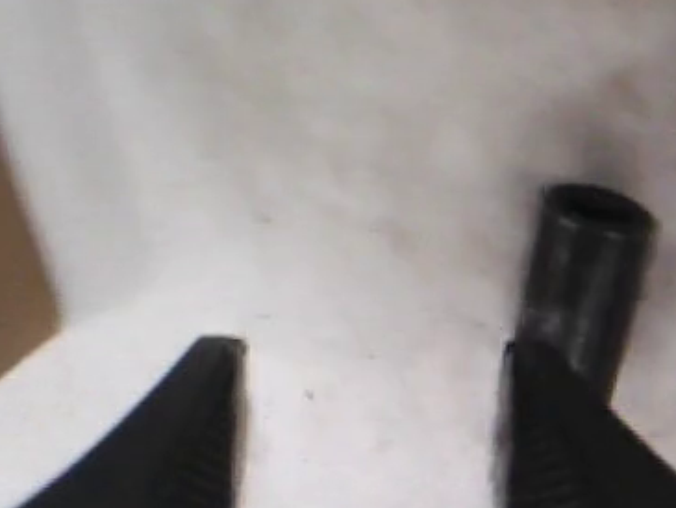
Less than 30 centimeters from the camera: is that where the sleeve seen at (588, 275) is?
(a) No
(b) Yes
b
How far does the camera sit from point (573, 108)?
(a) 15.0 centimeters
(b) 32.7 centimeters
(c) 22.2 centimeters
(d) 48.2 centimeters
a
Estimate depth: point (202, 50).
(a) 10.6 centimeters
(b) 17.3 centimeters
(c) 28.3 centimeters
b
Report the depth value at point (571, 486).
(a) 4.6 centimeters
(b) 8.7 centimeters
b
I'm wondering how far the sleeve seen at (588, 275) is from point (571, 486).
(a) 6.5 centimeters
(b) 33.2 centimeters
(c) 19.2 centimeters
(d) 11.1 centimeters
a
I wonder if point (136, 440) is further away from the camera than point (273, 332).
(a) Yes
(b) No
b
